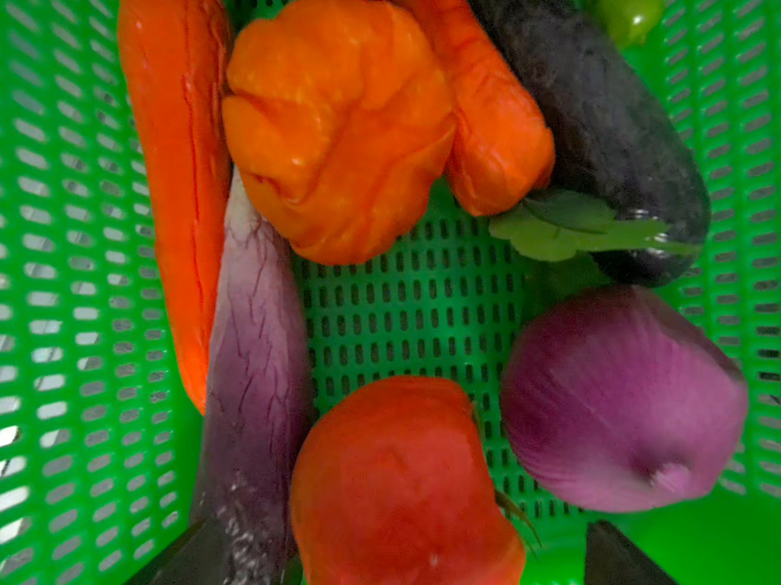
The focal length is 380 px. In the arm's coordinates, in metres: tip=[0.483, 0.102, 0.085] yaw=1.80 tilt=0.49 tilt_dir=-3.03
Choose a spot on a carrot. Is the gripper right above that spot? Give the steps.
Carrot: pixel (175, 176)
Where the gripper would land: (398, 547)
Gap right in the image ≈ -0.072 m
Gap up in the image ≈ 0.099 m
Image right, in the arm's axes = (cos(yaw), sin(yaw)) = (cos(1.80), sin(1.80)) = (-0.227, 0.974)
Image up, in the arm's axes = (-sin(yaw), cos(yaw)) = (-0.974, -0.227)
Move = gap right · image right + gap up · image up = -0.072 · (-0.227, 0.974) + 0.099 · (-0.974, -0.227) = (-0.080, -0.093) m
Target = tip + move = (0.483, 0.102) + (-0.080, -0.093) = (0.403, 0.009) m
Distance to move = √((-0.080)² + (-0.093)²) = 0.123 m
Lined up (within 0.02 m)? 0.123 ≥ 0.02, so no
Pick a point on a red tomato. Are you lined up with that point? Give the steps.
Red tomato: pixel (391, 470)
Where the gripper would land: (398, 547)
Gap right in the image ≈ -0.001 m
Gap up in the image ≈ 0.016 m
Image right, in the arm's axes = (cos(yaw), sin(yaw)) = (cos(1.80), sin(1.80)) = (-0.227, 0.974)
Image up, in the arm's axes = (-sin(yaw), cos(yaw)) = (-0.974, -0.227)
Move = gap right · image right + gap up · image up = -0.001 · (-0.227, 0.974) + 0.016 · (-0.974, -0.227) = (-0.015, -0.005) m
Target = tip + move = (0.483, 0.102) + (-0.015, -0.005) = (0.468, 0.097) m
Distance to move = √((-0.015)² + (-0.005)²) = 0.016 m
Lined up (within 0.02 m)? 0.016 < 0.02, so yes
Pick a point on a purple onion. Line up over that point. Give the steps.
Purple onion: pixel (622, 400)
Where the gripper would land: (398, 547)
Gap right in the image ≈ 0.063 m
Gap up in the image ≈ 0.032 m
Image right, in the arm's axes = (cos(yaw), sin(yaw)) = (cos(1.80), sin(1.80)) = (-0.227, 0.974)
Image up, in the arm's axes = (-sin(yaw), cos(yaw)) = (-0.974, -0.227)
Move = gap right · image right + gap up · image up = 0.063 · (-0.227, 0.974) + 0.032 · (-0.974, -0.227) = (-0.045, 0.054) m
Target = tip + move = (0.483, 0.102) + (-0.045, 0.054) = (0.438, 0.156) m
Distance to move = √((-0.045)² + 0.054²) = 0.070 m
Lined up to begin with (within 0.02 m)? 0.070 ≥ 0.02, so no
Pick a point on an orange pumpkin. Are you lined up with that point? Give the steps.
Orange pumpkin: pixel (333, 129)
Where the gripper would land: (398, 547)
Gap right in the image ≈ -0.017 m
Gap up in the image ≈ 0.099 m
Image right, in the arm's axes = (cos(yaw), sin(yaw)) = (cos(1.80), sin(1.80)) = (-0.227, 0.974)
Image up, in the arm's axes = (-sin(yaw), cos(yaw)) = (-0.974, -0.227)
Move = gap right · image right + gap up · image up = -0.017 · (-0.227, 0.974) + 0.099 · (-0.974, -0.227) = (-0.093, -0.039) m
Target = tip + move = (0.483, 0.102) + (-0.093, -0.039) = (0.390, 0.063) m
Distance to move = √((-0.093)² + (-0.039)²) = 0.101 m
Lined up (within 0.02 m)? 0.101 ≥ 0.02, so no
